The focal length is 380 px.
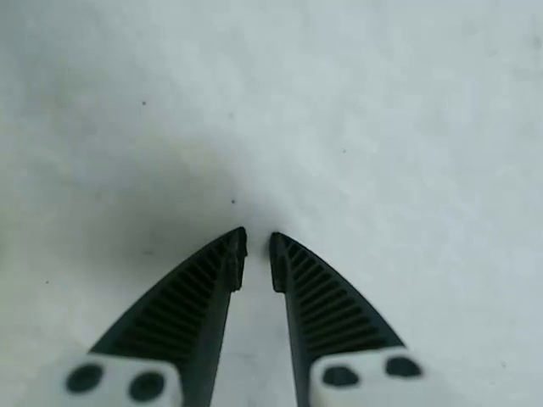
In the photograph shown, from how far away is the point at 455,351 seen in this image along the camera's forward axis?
14.2 centimetres

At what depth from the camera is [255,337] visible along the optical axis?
0.14 meters

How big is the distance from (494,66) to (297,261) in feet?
0.24

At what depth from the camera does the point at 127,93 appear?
0.11 meters

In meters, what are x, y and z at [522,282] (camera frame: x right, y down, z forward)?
(0.085, 0.028, 0.129)

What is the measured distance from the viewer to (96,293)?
13.6 centimetres

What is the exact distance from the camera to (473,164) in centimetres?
11.2

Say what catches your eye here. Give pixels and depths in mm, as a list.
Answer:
- white table [382,102]: 106 mm

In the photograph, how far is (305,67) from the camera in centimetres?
10.3

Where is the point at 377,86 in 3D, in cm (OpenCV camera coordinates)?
(3.0, -3.0, 10.4)

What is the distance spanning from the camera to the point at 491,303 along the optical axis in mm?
133

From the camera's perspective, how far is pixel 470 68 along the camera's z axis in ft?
0.33

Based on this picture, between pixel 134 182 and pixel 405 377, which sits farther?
pixel 134 182

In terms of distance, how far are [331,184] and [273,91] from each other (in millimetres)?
32

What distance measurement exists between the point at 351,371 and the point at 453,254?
0.07 m
